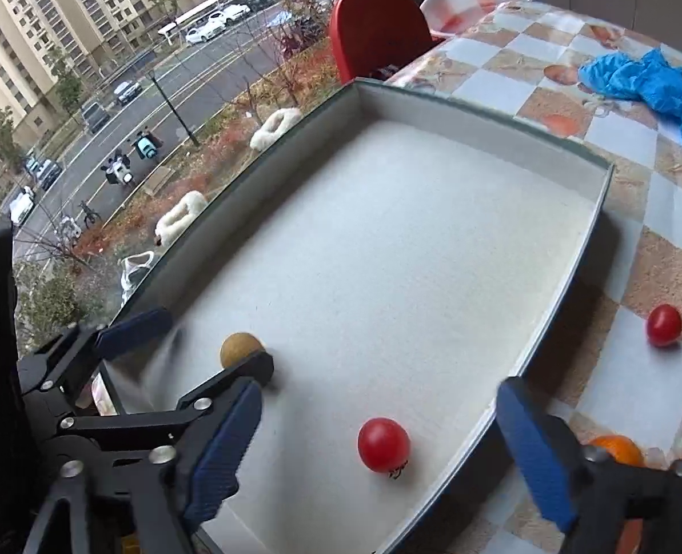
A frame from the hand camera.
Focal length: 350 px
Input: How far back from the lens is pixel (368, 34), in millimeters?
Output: Roughly 731 mm from the viewpoint.
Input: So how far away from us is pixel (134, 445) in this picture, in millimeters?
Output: Depth: 101 mm.
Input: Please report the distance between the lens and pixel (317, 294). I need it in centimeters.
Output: The camera is 20.0 cm from pixel (317, 294).
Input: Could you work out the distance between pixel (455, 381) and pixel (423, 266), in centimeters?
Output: Close to 6.6 cm.
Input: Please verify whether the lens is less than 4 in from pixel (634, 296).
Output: No.
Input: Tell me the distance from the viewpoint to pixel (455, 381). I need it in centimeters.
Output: 15.4 cm, roughly.
